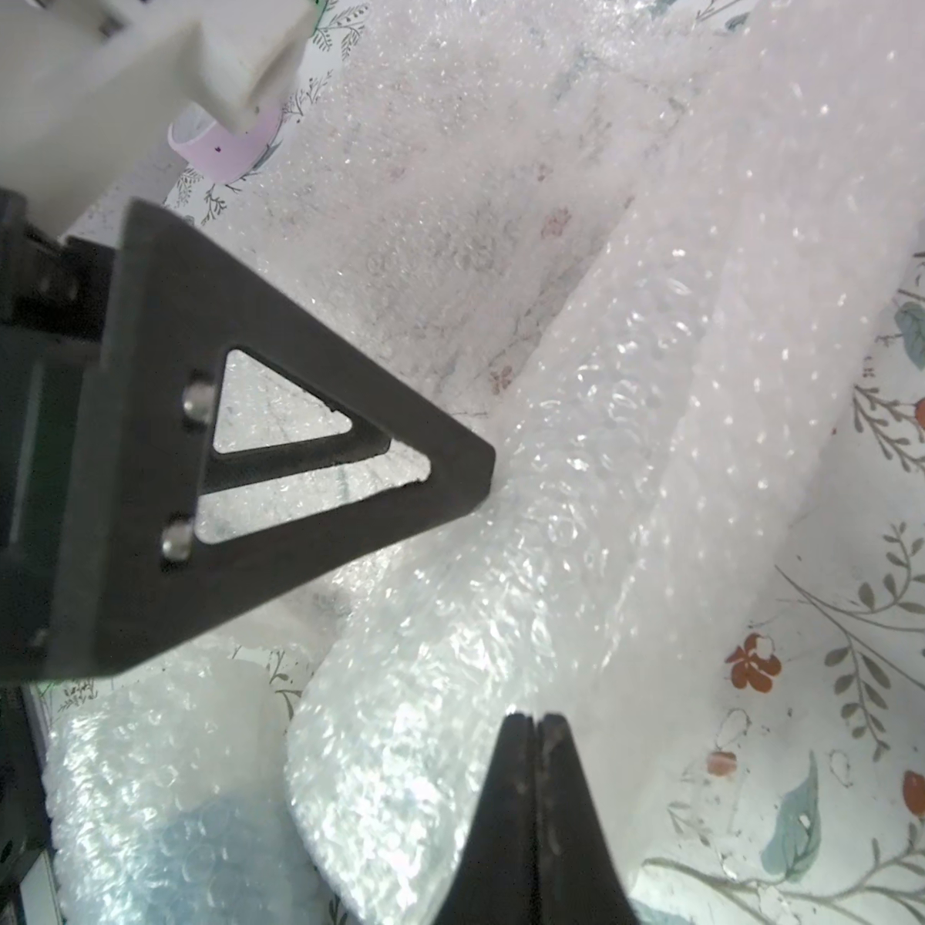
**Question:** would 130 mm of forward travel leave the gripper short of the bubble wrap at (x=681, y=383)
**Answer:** no

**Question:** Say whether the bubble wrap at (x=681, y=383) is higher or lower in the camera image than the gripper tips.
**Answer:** higher

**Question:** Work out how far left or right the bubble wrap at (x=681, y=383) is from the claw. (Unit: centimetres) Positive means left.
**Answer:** -3.4

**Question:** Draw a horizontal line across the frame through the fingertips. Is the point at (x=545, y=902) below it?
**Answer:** yes

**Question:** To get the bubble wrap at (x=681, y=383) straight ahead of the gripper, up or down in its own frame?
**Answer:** up

